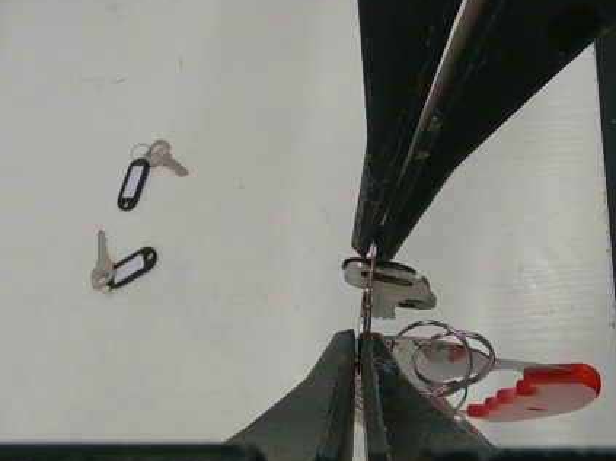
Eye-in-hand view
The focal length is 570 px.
Taking depth into account, what's the distance between the point at (163, 394) and the point at (447, 226)? Answer in centimeters. Roughly is fine. Tell me briefly.
23 centimeters or so.

How much more remote from the camera is the point at (114, 76) than the point at (163, 394)? Answer in centimeters. Roughly is fine. Answer in a sentence.
Depth difference is 17 centimeters.

How much distance separates the camera from the point at (69, 208)? Answer in centimeters. Roughly is fine. Tell me briefly.
52 centimeters, roughly.

